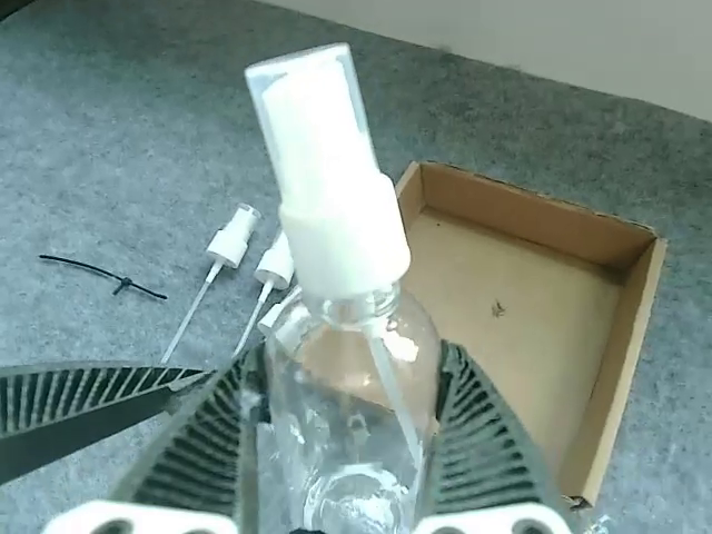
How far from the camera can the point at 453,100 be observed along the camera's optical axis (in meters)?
0.411

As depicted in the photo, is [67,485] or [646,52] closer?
[67,485]

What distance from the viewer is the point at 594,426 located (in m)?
0.237

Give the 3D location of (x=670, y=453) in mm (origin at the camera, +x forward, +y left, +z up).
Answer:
(256, -153, -94)

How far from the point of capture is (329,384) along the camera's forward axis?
0.102 metres

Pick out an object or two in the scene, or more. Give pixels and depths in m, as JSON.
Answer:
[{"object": "bottle", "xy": [350, 368], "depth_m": 0.101}, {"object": "box", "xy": [523, 279], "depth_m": 0.315}]

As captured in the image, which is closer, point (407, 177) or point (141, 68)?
point (407, 177)

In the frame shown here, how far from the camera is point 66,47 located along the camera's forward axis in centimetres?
50.1

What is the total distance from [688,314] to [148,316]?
1.085 feet

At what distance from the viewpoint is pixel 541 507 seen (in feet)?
0.247

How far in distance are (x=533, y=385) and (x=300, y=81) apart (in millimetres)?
247

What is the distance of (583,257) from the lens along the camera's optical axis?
317 millimetres

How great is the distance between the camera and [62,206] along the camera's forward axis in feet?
1.261

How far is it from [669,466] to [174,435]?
25.9cm

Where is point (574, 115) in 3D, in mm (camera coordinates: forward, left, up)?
(390, -159, 118)

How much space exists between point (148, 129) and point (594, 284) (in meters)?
0.366

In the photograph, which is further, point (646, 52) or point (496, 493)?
point (646, 52)

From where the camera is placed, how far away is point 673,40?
34.5 cm
